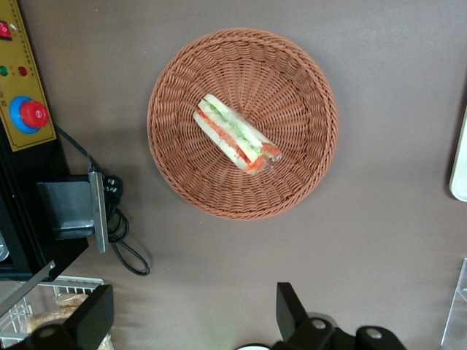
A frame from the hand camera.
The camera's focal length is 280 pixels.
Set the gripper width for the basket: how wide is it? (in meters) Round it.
0.29

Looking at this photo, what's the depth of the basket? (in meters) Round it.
0.48

